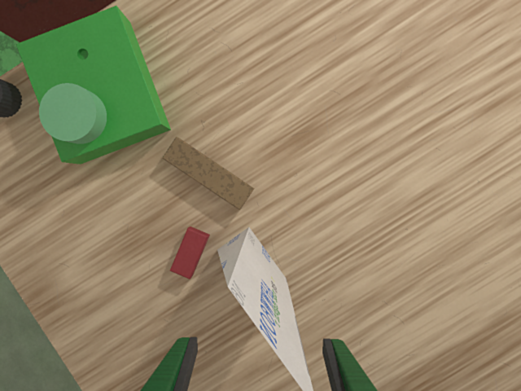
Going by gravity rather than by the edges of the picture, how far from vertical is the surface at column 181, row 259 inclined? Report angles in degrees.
90°.

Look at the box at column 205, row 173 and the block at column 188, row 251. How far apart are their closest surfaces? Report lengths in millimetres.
32 mm.

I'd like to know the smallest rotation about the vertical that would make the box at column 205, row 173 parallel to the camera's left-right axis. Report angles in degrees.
34°.

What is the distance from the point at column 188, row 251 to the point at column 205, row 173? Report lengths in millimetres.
64 mm.

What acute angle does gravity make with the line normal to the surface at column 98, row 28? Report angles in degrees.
0°.

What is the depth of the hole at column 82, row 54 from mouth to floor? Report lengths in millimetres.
4 mm.

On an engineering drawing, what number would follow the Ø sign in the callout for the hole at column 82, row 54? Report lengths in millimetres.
8 mm.

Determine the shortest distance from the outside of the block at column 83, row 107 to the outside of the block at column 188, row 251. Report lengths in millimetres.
81 mm.

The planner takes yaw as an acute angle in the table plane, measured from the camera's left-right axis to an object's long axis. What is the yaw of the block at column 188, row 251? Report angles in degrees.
67°.

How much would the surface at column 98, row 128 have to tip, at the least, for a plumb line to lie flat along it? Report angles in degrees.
0°.

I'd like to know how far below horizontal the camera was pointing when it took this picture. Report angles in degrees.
88°.

